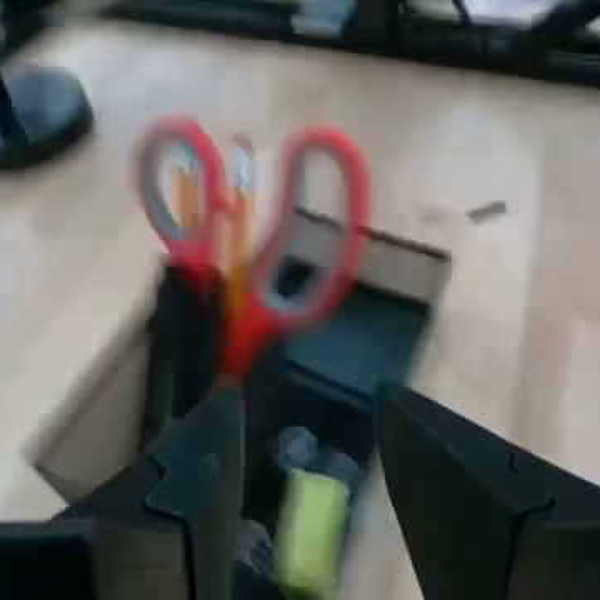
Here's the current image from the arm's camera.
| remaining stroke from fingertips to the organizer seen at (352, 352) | 201 mm |
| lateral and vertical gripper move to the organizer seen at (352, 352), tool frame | right by 47 mm, then down by 82 mm |
